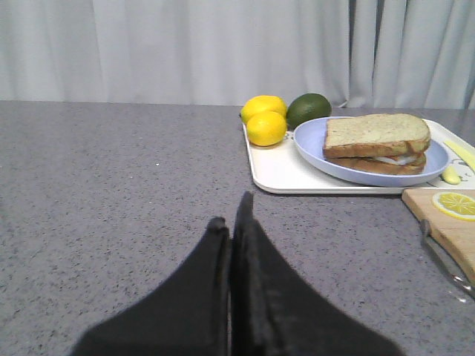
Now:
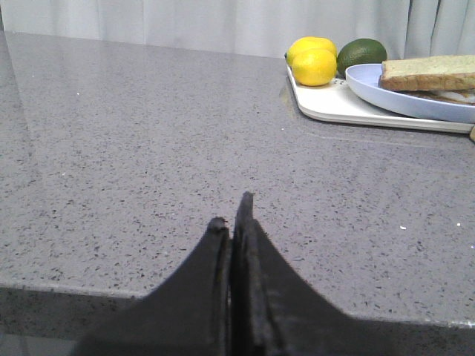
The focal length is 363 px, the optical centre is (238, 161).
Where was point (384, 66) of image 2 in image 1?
[327, 128]
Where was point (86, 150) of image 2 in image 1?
[60, 265]
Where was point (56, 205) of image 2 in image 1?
[40, 343]
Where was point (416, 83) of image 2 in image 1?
[353, 151]
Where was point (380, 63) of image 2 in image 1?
[325, 119]
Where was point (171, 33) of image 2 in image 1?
[131, 89]
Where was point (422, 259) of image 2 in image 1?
out of view
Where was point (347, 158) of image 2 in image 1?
[295, 241]
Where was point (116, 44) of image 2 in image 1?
[77, 104]
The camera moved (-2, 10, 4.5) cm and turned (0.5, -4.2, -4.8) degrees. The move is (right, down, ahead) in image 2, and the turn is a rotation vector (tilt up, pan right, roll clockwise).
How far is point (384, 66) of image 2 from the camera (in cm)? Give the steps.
Match in image 1: (327, 128)
Lens distortion: small
Without the rotation = (327, 128) rotated by (-0.5, 4.2, 4.8) degrees = (358, 139)
Shift in y = 139 - 66 = 73 px
Pixels from centre = 139 - 161 = -22 px
Depth = (focal length · move down - pixels from centre · move ahead) / shift = (363 · 10 - (-22) · 4.5) / 73 = (3630 - (-99)) / 73 = 3729 / 73 = 51.1 cm
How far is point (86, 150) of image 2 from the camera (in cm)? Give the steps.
Match in image 1: (60, 265)
Lens distortion: small
Without the rotation = (60, 265) rotated by (-0.5, 4.2, 4.8) degrees = (84, 251)
Shift in y = 251 - 150 = 101 px
Pixels from centre = 251 - 161 = 90 px
Depth = (focal length · move down - pixels from centre · move ahead) / shift = (363 · 10 - 90 · 4.5) / 101 = (3630 - 405) / 101 = 3225 / 101 = 31.9 cm
